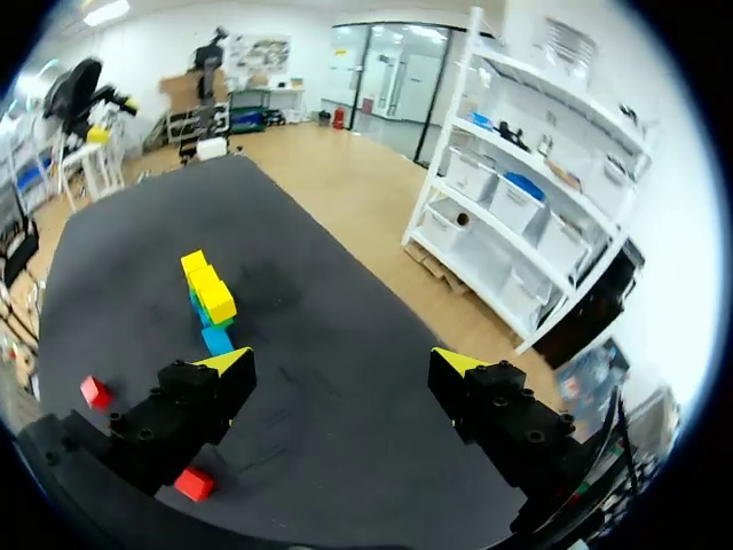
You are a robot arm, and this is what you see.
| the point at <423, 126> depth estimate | 2.80 m |
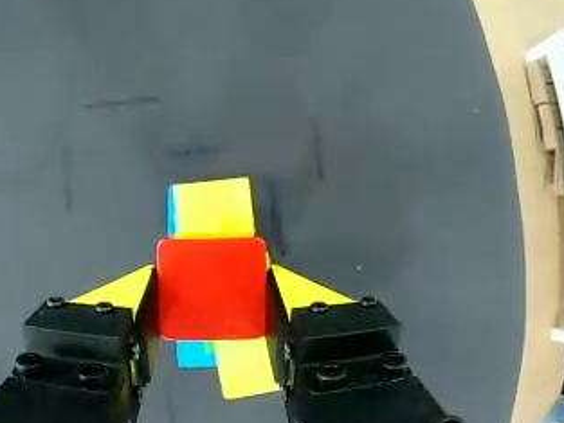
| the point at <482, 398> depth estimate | 0.28 m |
